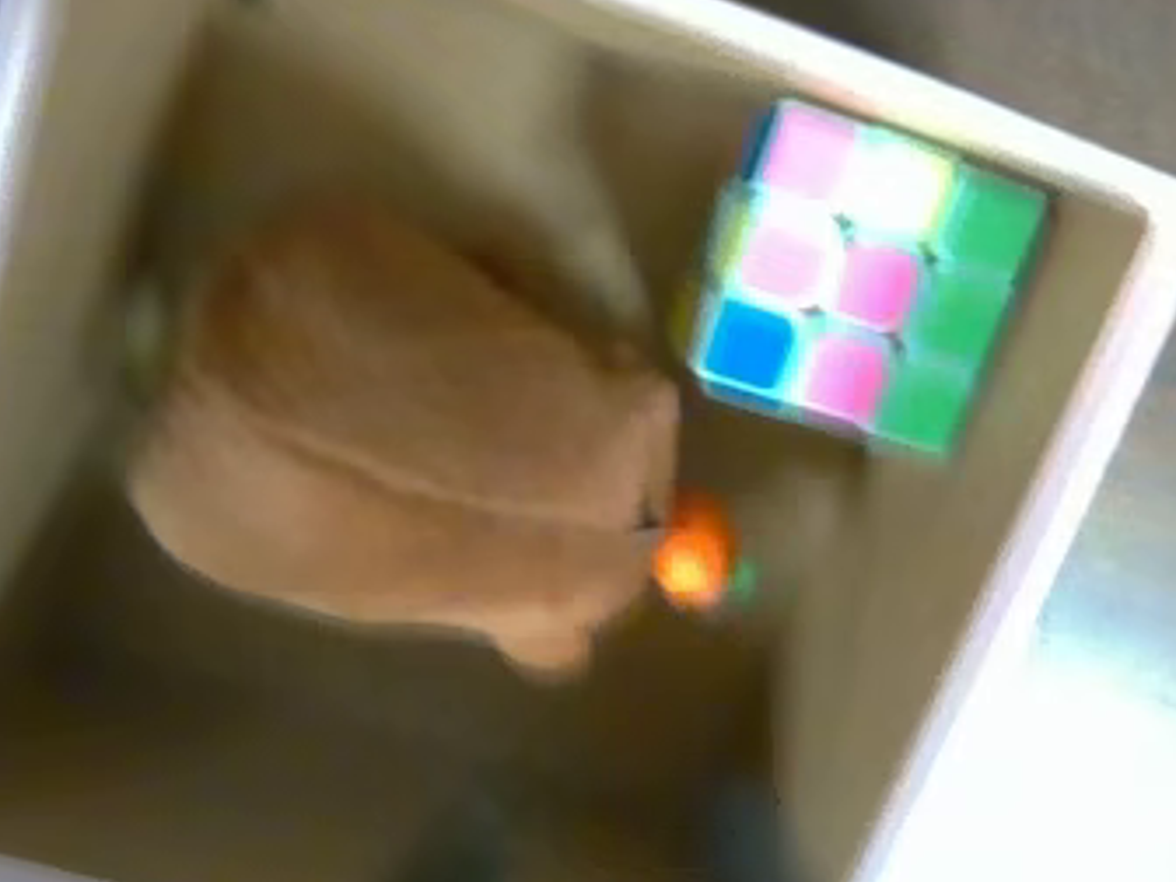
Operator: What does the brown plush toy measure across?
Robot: 103 mm.
